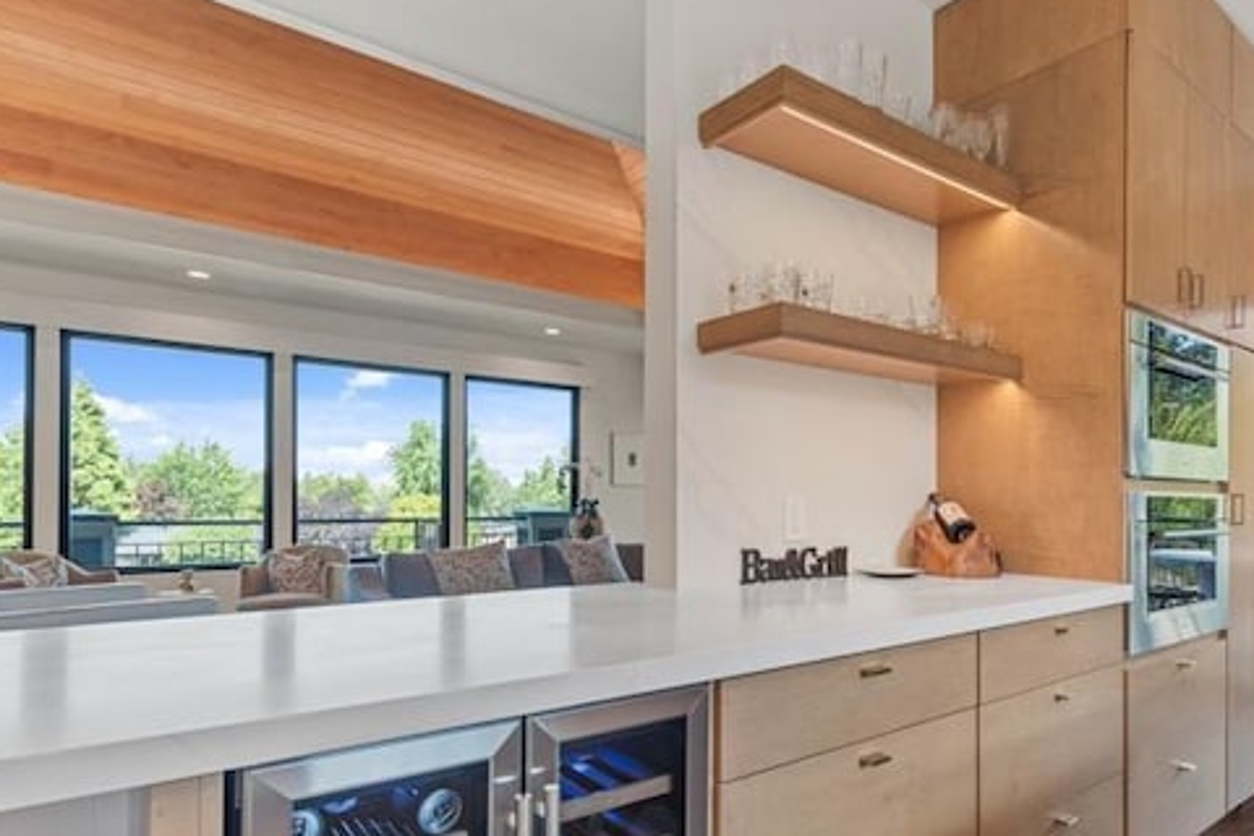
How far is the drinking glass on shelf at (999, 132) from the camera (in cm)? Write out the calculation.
Endpoints: (999, 105), (1000, 166)
Real size ≈ 18.4 cm
Size in pixels = sqrt((1000 - 999)^2 + (166 - 105)^2) = 61 px
Focal length ≈ 790 px
Distance from the camera = focal length * real size / size in pixels = 790 * 18.4 / 61 = 238.3 cm
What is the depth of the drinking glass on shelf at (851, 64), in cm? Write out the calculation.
Endpoints: (855, 40), (852, 95)
Real size ≈ 14.5 cm
Size in pixels = sqrt((855 - 852)^2 + (95 - 40)^2) = 55 px
Distance from the camera = focal length * real size / size in pixels = 790 * 14.5 / 55 = 208.3 cm
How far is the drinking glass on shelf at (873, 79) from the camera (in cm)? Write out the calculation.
Endpoints: (874, 49), (874, 107)
Real size ≈ 15.5 cm
Size in pixels = 107 - 49 = 58 px
Distance from the camera = focal length * real size / size in pixels = 790 * 15.5 / 58 = 211.1 cm
